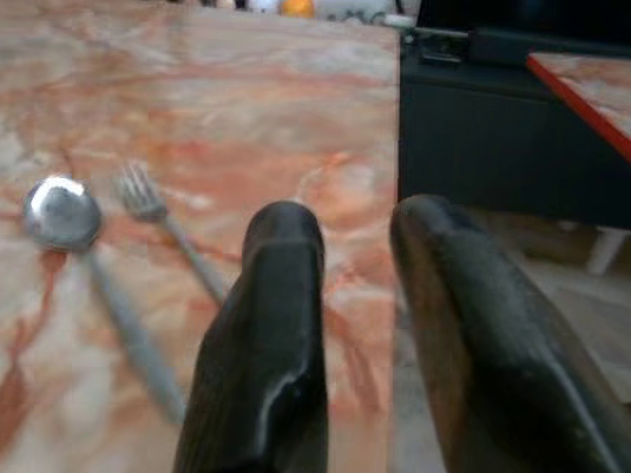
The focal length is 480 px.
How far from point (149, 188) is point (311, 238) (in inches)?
10.08

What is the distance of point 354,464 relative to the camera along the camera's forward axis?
185mm

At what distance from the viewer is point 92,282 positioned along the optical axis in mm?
244

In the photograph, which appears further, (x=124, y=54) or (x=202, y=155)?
(x=124, y=54)

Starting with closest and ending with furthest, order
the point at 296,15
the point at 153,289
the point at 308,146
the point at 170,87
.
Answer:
the point at 153,289 < the point at 308,146 < the point at 170,87 < the point at 296,15

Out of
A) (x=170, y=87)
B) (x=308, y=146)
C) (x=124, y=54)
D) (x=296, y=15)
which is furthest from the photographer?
(x=296, y=15)

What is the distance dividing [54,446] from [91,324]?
0.200 ft

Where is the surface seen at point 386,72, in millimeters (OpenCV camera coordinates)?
(97, -224, 649)

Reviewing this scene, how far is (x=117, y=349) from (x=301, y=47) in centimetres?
60.3

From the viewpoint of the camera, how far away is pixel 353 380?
8.53 inches

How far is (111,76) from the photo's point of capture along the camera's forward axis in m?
0.507

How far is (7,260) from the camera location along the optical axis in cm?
25.0

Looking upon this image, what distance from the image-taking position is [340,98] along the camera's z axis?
53.7 centimetres

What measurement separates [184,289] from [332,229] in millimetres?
108

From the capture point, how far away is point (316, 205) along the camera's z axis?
0.335m

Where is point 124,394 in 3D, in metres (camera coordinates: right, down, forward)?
(-0.079, 0.066, 0.194)

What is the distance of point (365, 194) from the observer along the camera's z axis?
14.10 inches

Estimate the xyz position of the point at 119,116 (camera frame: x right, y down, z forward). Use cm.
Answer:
(-17.7, -10.9, 42.1)

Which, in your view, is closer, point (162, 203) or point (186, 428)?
point (186, 428)

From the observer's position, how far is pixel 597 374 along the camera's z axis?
6.8 cm

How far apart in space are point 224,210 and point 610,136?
0.483 metres

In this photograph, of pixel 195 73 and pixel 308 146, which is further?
pixel 195 73

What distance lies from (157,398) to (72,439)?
34mm
